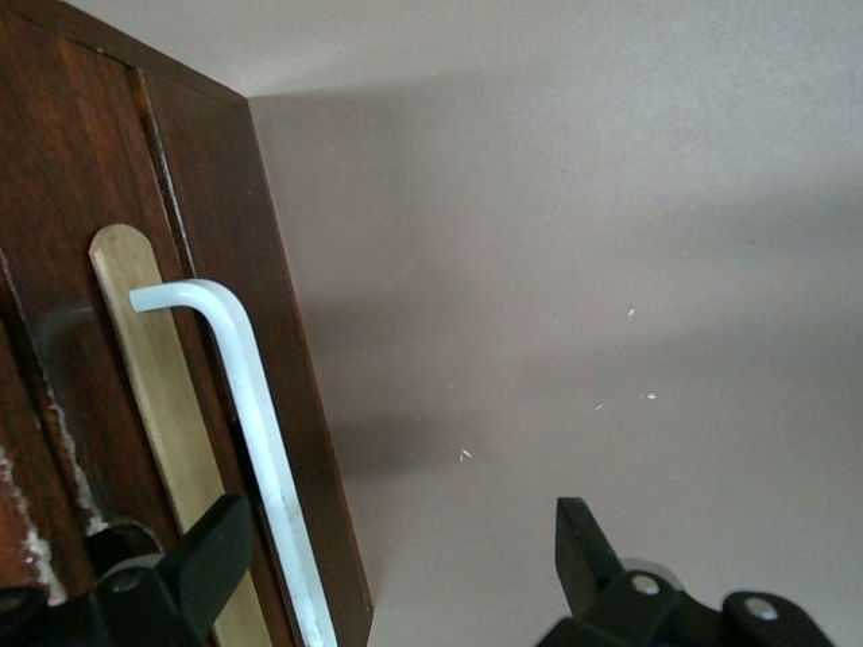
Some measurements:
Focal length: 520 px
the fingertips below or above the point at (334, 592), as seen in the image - Above
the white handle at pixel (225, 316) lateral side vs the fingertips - Left
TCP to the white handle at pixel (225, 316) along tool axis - 6 millimeters
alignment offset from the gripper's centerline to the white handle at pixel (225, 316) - Left: 56 millimeters, then up: 66 millimeters
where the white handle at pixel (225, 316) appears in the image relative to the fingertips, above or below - Above
